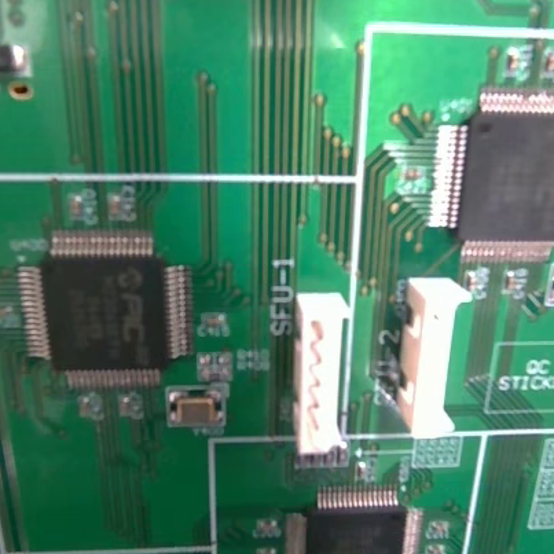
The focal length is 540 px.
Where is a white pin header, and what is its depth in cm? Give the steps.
Location: (320, 377)
Edge pixels: (318, 456), (322, 293)
Apparent size = √((322 − 318)² + (456 − 293)²) = 163 px
True size ≈ 1.4 cm
Depth = focal length × true size ÷ apparent size = 540 × 1.4 ÷ 163 = 4.6 cm
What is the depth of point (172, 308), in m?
0.04
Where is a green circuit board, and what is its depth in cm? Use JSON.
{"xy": [249, 32], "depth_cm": 3.9}
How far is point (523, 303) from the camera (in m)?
0.05
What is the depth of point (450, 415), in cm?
5.1
